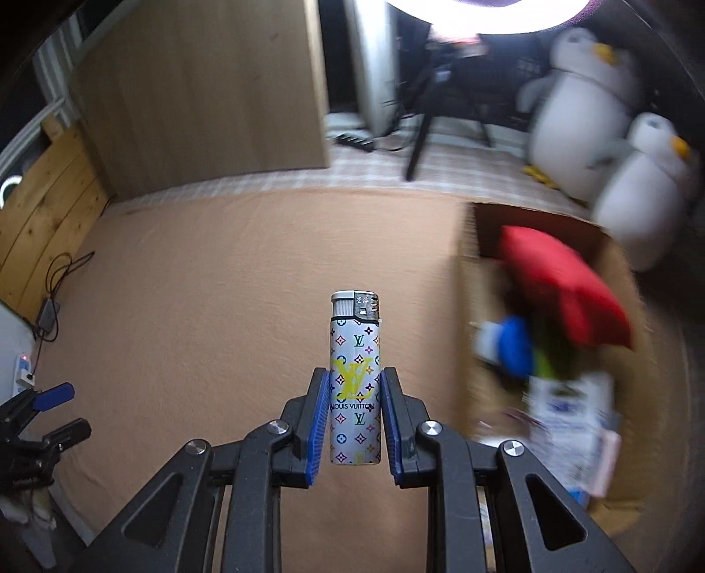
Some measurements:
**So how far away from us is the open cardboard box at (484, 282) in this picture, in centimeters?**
22.4 centimeters

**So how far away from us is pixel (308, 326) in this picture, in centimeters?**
22.6 centimeters

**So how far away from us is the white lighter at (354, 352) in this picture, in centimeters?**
10.9 centimeters

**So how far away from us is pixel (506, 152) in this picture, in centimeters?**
35.0 centimeters

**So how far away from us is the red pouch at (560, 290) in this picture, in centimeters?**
12.9 centimeters

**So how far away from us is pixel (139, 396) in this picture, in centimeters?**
20.4 centimeters

